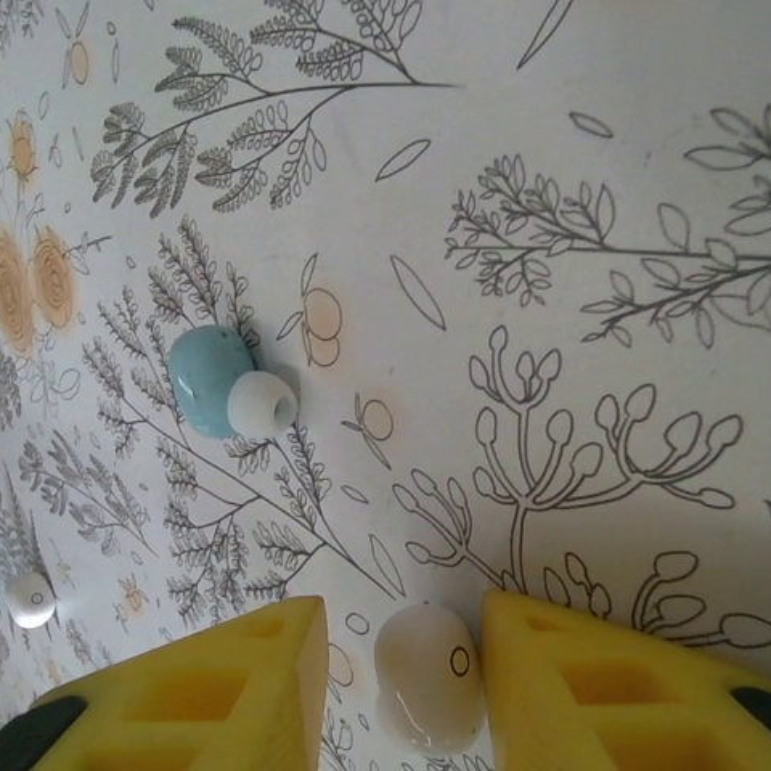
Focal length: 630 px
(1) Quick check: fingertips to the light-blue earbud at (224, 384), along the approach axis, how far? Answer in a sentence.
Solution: Along the gripper's pointing direction, the light-blue earbud at (224, 384) lies ahead of the fingertips by 1.3 inches.
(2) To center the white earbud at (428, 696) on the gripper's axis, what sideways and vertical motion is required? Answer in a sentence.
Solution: Pointing the fingers straight at the white earbud at (428, 696) calls for a shift of 0.1 inches right and 0.2 inches down.
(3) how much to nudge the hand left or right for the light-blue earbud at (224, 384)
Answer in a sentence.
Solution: The horizontal offset in the image from the tool tip to the light-blue earbud at (224, 384) is 1.3 inches left.
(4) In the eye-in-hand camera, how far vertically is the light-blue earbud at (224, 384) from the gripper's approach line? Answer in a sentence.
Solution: The vertical component of the light-blue earbud at (224, 384)'s offset from the gripper axis, in the wrist image, is 1.0 inches up.
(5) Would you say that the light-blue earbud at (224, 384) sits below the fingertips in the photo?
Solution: No.
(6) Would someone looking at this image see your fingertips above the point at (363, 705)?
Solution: Yes.
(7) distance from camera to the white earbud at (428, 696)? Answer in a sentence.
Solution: The white earbud at (428, 696) lies at roughly 3.5 inches from the camera.
